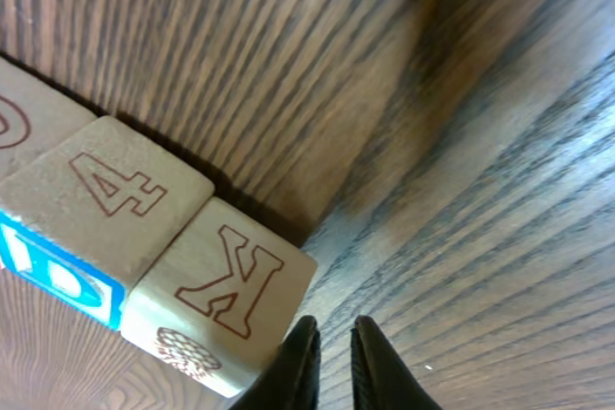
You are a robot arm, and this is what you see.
Q1. Say how the jaws should travel, in their own frame, to arrive at the block located at (x=214, y=299). [mm]
A1. Move the gripper 25 millimeters to the left, 18 millimeters up and 8 millimeters back.

